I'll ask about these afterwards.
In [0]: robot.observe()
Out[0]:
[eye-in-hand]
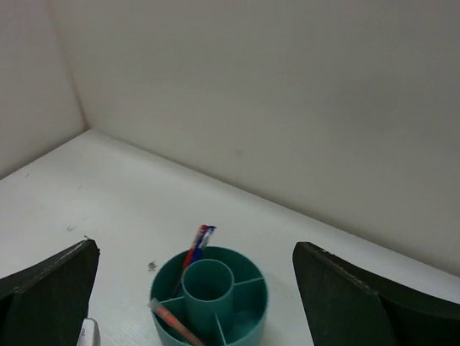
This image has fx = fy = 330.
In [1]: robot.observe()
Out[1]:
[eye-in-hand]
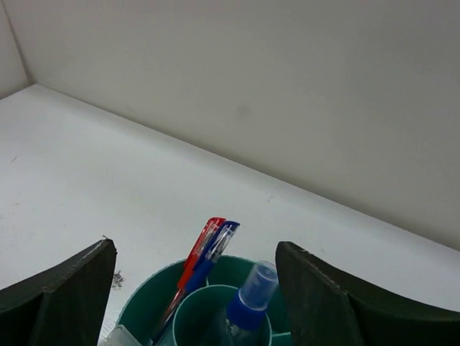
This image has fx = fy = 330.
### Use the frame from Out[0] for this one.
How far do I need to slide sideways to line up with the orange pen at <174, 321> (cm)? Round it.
left 2 cm

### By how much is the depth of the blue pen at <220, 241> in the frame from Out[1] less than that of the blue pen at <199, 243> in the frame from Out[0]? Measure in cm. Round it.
20 cm

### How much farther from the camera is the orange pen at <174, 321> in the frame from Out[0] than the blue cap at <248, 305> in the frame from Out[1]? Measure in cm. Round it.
20 cm

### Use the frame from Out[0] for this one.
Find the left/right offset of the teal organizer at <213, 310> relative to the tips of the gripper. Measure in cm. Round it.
right 2 cm

